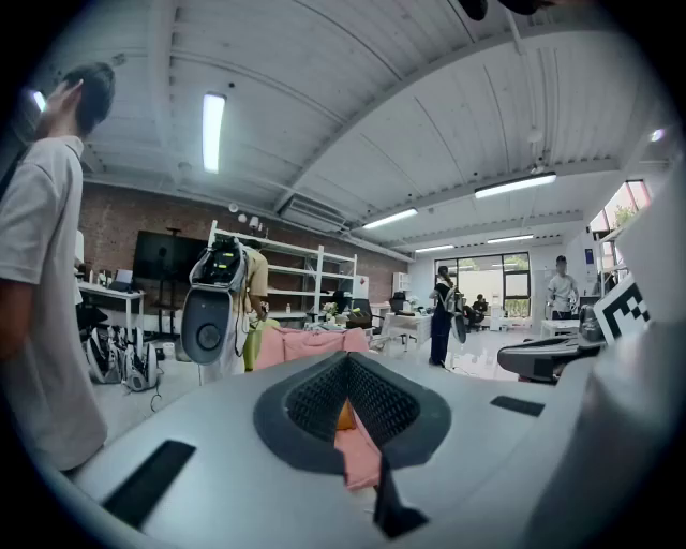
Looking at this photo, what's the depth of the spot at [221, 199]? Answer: 2.43 meters
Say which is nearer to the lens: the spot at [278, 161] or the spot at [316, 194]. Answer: The spot at [278, 161]
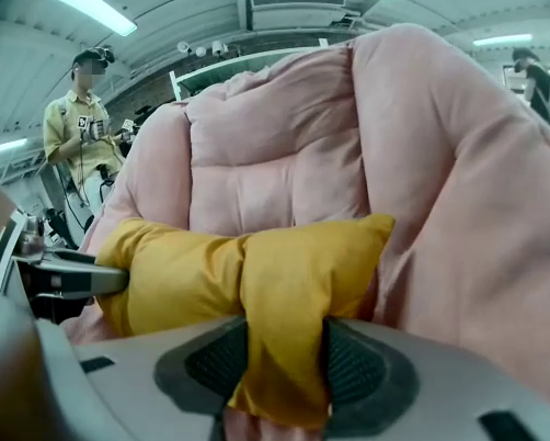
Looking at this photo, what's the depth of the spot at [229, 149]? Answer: 0.30 meters
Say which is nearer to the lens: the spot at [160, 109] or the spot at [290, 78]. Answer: The spot at [290, 78]
